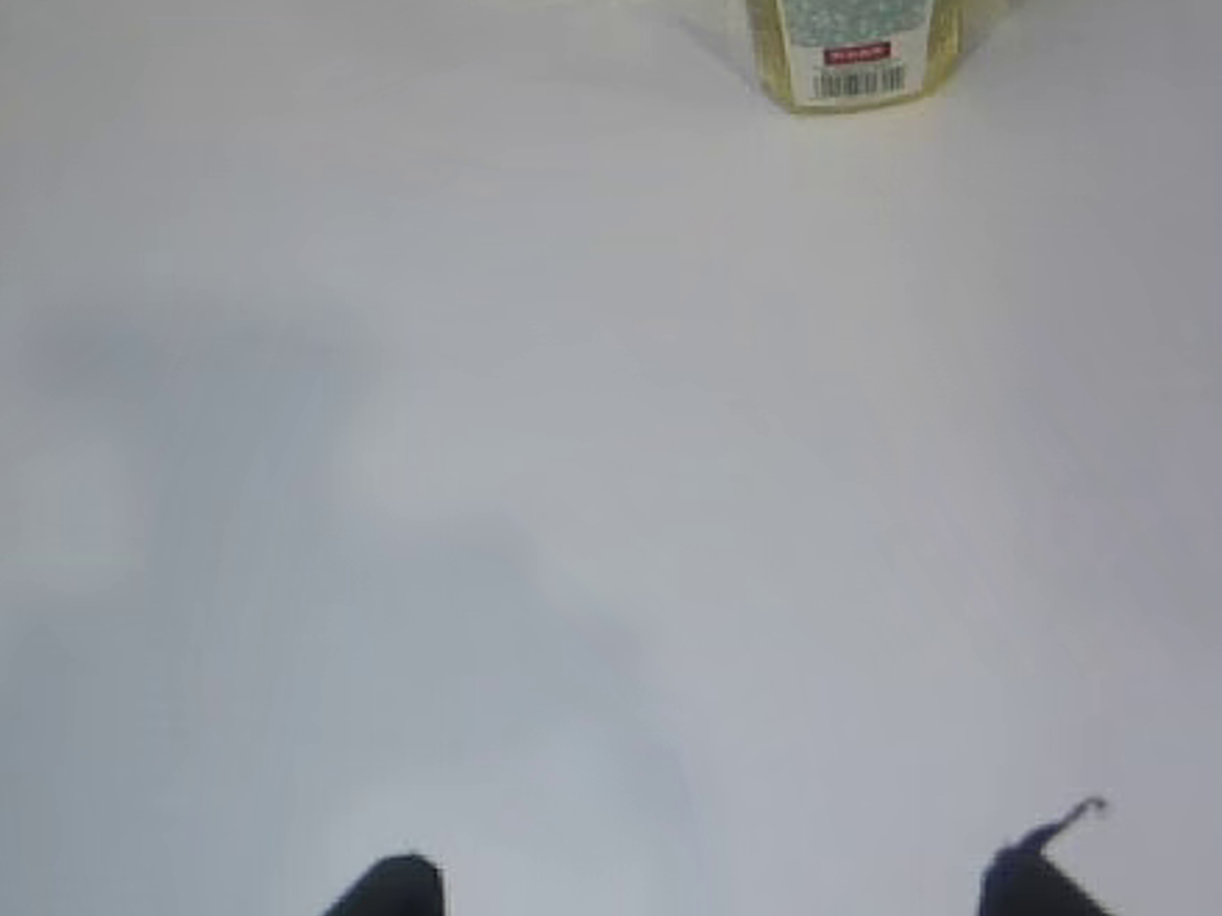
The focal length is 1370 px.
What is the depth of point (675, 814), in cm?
38.9
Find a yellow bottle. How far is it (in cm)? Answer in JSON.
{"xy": [850, 34], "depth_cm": 36.7}
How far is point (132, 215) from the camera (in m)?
0.44
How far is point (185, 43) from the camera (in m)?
0.45
